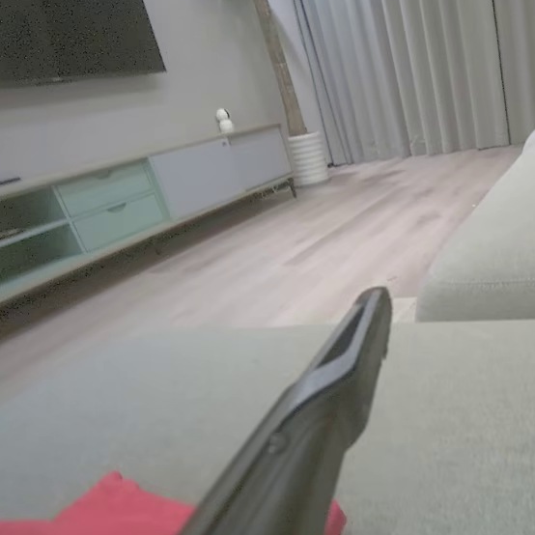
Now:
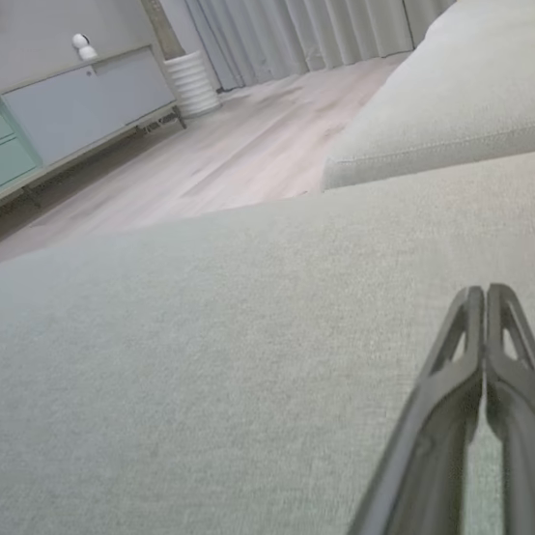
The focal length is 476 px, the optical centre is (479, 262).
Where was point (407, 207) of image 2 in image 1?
[514, 380]
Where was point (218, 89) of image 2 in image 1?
[329, 164]
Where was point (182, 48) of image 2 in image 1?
[305, 128]
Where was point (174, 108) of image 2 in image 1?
[289, 179]
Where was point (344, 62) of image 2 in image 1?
[443, 150]
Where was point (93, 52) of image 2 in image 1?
[230, 125]
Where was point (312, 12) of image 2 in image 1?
[422, 105]
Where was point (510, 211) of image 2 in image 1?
out of view
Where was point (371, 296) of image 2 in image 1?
[479, 506]
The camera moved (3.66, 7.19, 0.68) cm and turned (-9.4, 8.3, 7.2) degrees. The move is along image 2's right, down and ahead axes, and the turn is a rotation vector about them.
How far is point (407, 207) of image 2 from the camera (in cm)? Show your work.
Same point in image 1: (514, 380)
Lens distortion: small
Without the rotation = (514, 380) rotated by (9.4, -8.3, -7.2) degrees = (454, 299)
Shift in y = 299 - 207 = 92 px
Pixels from centre = 299 - 262 = 37 px
Depth = (focal length * move down - pixels from centre * move ahead) / shift = (476 * 7.19 - 37 * 0.68) / 92 = (3422.44 - 25.16) / 92 = 3397.28 / 92 = 36.9 cm
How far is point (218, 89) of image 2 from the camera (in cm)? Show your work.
Same point in image 1: (329, 164)
Lens distortion: small
Without the rotation = (329, 164) rotated by (9.4, -8.3, -7.2) degrees = (222, 97)
Shift in y = 97 - 89 = 8 px, too small to triangulate
Estimated depth ≈ 384.5 cm
